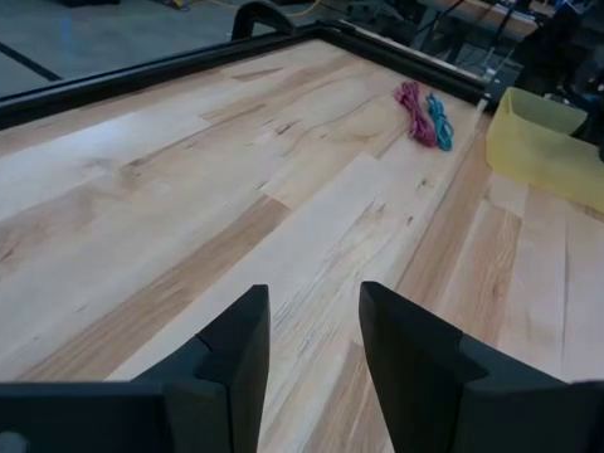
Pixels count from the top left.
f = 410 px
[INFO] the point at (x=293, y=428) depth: 20.0 centimeters.
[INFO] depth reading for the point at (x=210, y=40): 256.0 centimeters.
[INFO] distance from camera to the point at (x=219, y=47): 53.6 centimeters.
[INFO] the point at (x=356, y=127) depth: 49.4 centimeters.
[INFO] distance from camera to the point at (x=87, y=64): 187.2 centimeters.
